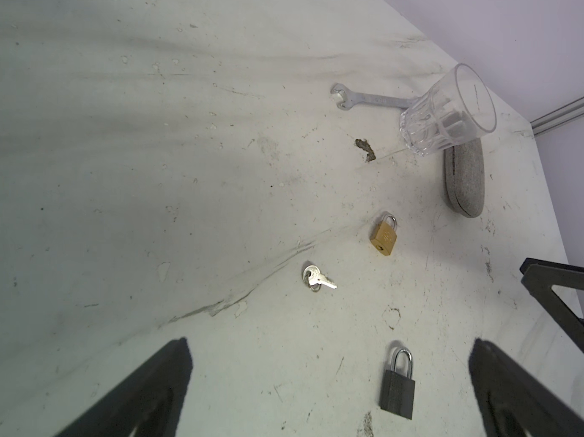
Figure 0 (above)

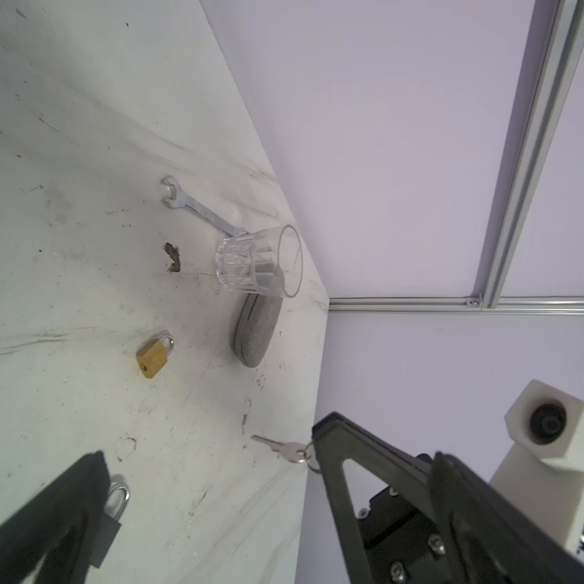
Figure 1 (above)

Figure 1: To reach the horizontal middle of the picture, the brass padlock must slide right.
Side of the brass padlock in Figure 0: right.
